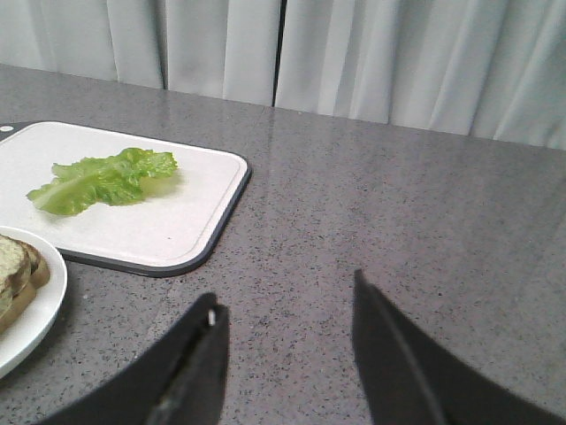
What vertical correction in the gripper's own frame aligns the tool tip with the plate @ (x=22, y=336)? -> down by 12.5 cm
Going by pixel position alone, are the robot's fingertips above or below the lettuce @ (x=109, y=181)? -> below
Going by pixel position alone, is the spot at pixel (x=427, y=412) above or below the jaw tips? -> below
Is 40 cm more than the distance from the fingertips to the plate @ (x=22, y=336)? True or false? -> true
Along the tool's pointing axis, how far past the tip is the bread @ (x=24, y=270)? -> 19.1 cm
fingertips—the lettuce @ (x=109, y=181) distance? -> 40.4 cm
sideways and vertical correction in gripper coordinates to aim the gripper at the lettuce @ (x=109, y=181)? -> left by 19.0 cm / down by 7.3 cm
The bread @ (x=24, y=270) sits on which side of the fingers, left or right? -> left
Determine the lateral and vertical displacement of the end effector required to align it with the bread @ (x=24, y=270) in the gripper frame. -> left by 19.6 cm / down by 9.2 cm
